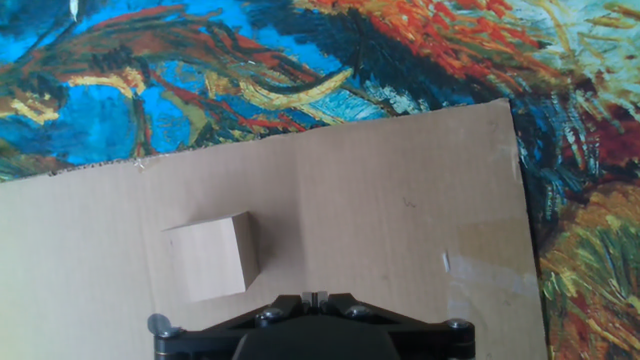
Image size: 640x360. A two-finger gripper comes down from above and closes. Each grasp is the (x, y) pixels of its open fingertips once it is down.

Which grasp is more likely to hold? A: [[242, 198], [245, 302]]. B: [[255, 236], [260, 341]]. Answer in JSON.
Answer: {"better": "A", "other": "finger_hits_object"}

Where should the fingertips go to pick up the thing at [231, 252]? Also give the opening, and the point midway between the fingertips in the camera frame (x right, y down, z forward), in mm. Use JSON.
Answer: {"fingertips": [[168, 266], [266, 249]], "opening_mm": 86, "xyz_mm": [-90, 70, 388]}

